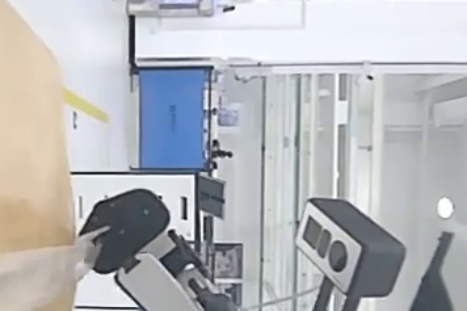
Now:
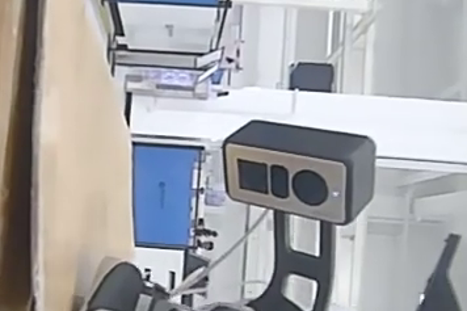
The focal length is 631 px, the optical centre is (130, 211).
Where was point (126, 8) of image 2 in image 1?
out of view
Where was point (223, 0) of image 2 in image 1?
out of view
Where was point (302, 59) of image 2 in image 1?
out of view
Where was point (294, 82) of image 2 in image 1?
out of view
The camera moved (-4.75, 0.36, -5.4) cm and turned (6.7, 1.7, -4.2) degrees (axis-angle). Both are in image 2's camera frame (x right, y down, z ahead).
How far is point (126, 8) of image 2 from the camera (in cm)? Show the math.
Match in image 1: out of view, so can't triangulate
Depth by eye: about 564.0 cm
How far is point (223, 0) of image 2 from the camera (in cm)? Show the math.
Match in image 1: out of view, so can't triangulate
Depth by eye: about 524.0 cm
